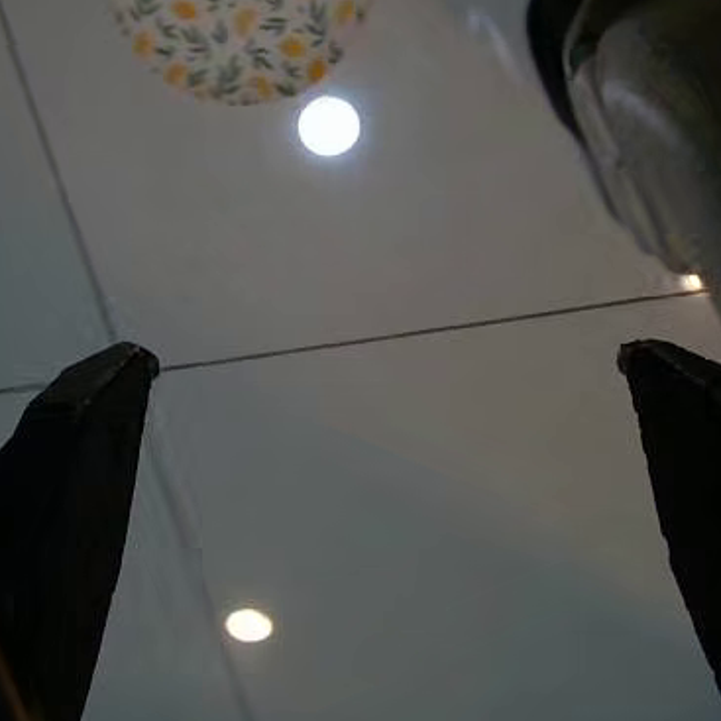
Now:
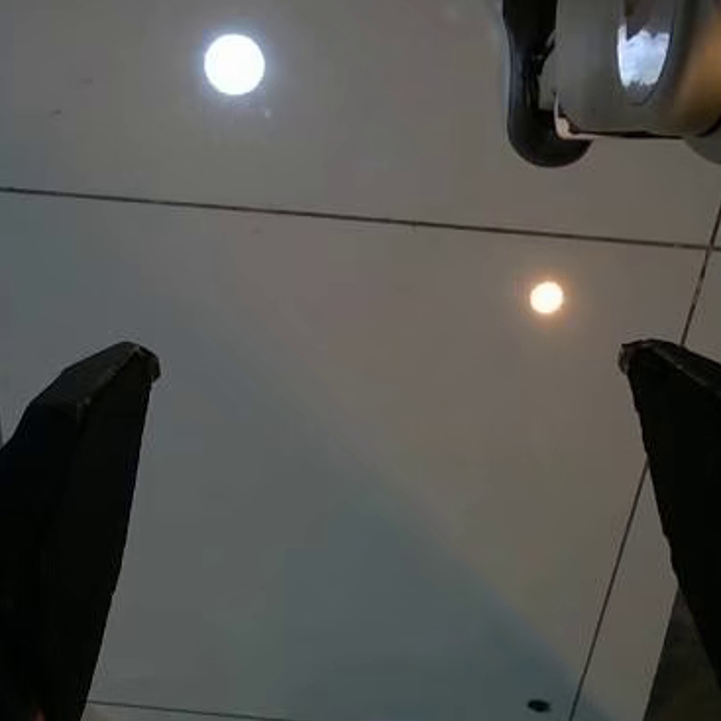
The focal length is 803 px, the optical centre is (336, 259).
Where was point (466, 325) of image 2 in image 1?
[603, 398]
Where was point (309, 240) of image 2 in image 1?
[432, 355]
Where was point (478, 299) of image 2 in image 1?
[608, 373]
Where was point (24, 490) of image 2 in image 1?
on the gripper
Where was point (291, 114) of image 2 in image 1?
[387, 250]
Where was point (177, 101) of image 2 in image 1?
[283, 263]
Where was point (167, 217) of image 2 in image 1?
[299, 363]
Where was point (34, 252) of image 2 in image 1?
[192, 417]
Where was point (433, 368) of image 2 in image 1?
[581, 444]
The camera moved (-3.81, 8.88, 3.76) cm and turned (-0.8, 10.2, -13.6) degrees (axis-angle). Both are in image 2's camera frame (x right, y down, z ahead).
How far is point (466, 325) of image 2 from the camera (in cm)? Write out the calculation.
Same point in image 1: (603, 398)
Lens distortion: small
With the camera's turn undone = (603, 398) rotated by (0.8, -10.2, 13.6) degrees = (416, 422)
Shift in y = 422 − 325 = 97 px
Pixels from centre = 422 − 259 = 163 px
Depth = (focal length × move down − pixels from centre × move ahead) / shift = (803 × 8.88 − 163 × 3.76) / 97 = (7130.64 − 612.88) / 97 = 6517.76 / 97 = 67.2 cm
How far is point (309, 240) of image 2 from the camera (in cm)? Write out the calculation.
Same point in image 1: (432, 355)
Lens distortion: small
With the camera's turn undone = (432, 355) rotated by (0.8, -10.2, 13.6) degrees = (266, 346)
Shift in y = 346 − 240 = 106 px
Pixels from centre = 346 − 259 = 87 px
Depth = (focal length × move down − pixels from centre × move ahead) / shift = (803 × 8.88 − 87 × 3.76) / 106 = (7130.64 − 327.12) / 106 = 6803.52 / 106 = 64.2 cm
